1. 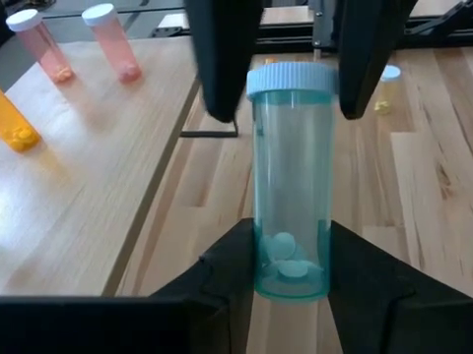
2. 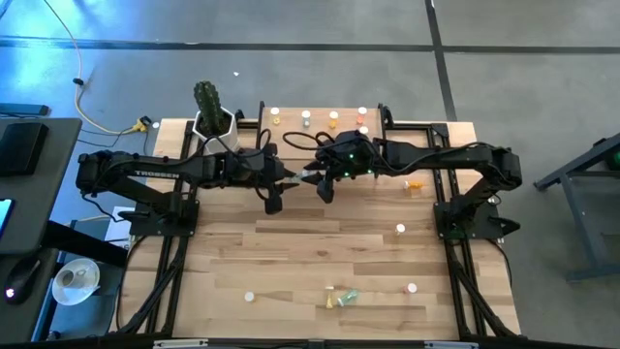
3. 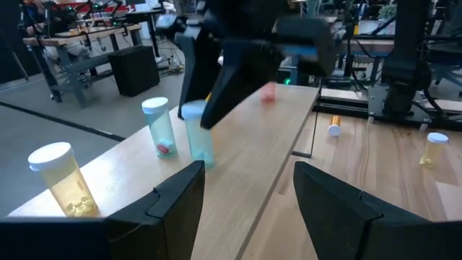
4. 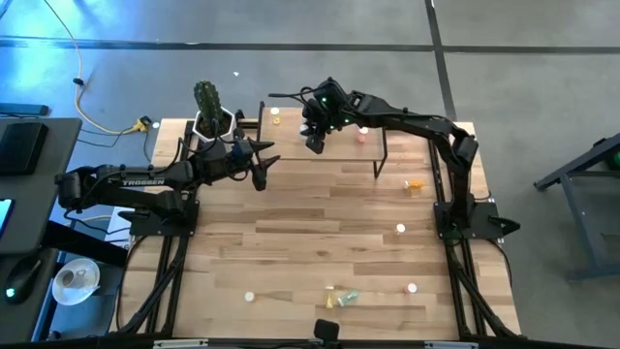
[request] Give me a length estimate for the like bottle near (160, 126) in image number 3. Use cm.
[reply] 6.5
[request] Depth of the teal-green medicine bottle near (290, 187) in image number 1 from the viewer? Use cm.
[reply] 9.0
